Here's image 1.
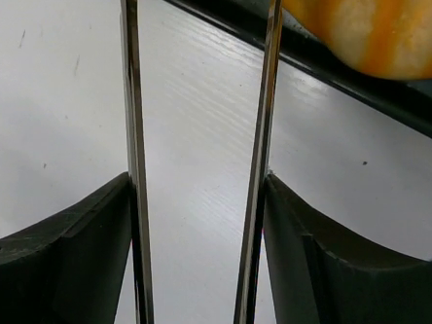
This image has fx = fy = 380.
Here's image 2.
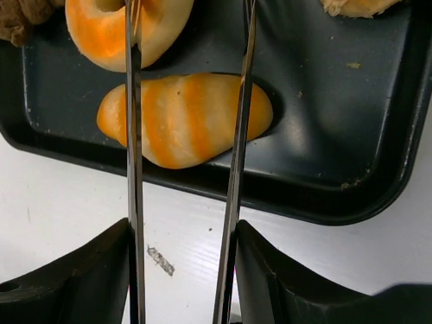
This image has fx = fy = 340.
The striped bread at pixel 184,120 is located 77 mm from the end effector's fingertips.
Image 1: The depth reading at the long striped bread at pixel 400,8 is 167 mm.
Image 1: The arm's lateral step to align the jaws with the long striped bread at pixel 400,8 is 88 mm to the right.
